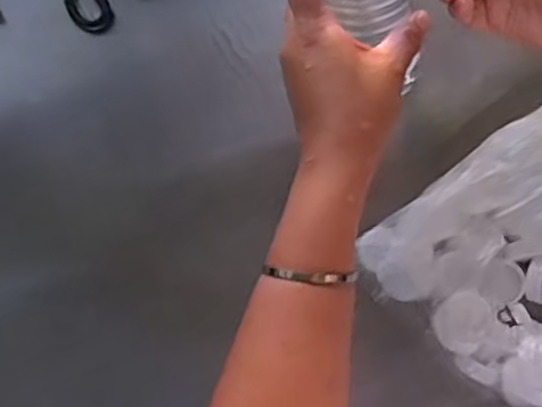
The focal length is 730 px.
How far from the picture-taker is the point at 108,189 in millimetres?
551

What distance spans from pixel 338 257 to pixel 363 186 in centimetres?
4.2

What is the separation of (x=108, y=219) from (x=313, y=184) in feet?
0.686

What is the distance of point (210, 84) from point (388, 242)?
0.607 feet

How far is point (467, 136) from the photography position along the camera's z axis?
0.541 m

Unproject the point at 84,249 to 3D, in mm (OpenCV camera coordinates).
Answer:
(-133, 32, 546)

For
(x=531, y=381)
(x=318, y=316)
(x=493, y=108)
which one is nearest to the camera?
(x=318, y=316)

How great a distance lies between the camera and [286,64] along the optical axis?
0.429 m

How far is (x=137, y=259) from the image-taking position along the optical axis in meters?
0.551

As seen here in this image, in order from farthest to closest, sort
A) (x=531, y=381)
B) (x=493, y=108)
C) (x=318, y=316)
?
1. (x=493, y=108)
2. (x=531, y=381)
3. (x=318, y=316)

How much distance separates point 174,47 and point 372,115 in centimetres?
22.6

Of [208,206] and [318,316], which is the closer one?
[318,316]

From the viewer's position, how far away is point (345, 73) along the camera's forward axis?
0.403 m

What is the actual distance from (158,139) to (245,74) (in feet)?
0.267

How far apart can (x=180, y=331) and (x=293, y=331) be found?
189 mm

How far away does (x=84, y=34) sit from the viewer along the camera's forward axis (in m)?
0.583

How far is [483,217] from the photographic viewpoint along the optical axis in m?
0.490

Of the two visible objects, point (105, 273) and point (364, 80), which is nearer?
point (364, 80)

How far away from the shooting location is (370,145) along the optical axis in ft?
1.313

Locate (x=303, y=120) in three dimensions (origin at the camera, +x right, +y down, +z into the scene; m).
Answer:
(0.019, -0.049, 0.423)

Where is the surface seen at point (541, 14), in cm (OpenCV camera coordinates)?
(16.2, -11.4, 41.6)

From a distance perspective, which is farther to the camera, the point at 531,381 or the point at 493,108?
the point at 493,108

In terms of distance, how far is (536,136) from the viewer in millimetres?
480
